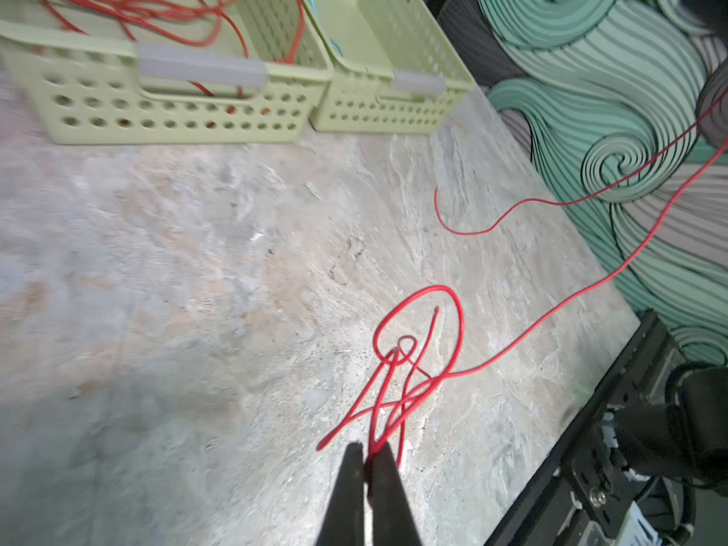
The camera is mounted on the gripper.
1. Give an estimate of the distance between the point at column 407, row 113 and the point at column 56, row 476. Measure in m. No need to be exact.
0.42 m
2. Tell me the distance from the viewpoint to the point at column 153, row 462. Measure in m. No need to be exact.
0.17 m
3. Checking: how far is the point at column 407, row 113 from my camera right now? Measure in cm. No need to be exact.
38 cm
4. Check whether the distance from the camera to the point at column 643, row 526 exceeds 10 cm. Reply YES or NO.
YES
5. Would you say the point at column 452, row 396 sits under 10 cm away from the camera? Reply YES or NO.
NO
